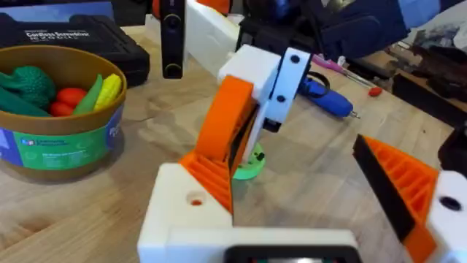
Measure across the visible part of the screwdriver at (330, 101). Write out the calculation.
Actual size ≈ 4.6 cm
Opposite edges: (325, 110), (336, 92)
Apparent size = √((336 − 325)² + (110 − 92)²) = 21 px
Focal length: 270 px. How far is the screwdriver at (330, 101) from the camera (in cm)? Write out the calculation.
Distance from the camera = focal length × actual size / apparent size = 270 × 4.6 / 21 = 59.1 cm
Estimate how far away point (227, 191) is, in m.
0.12
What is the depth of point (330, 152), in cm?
49.3
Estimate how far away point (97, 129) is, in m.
0.27
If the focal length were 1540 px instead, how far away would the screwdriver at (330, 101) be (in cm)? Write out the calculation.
Distance from the camera = focal length × actual size / apparent size = 1540 × 4.6 / 21 = 337.3 cm
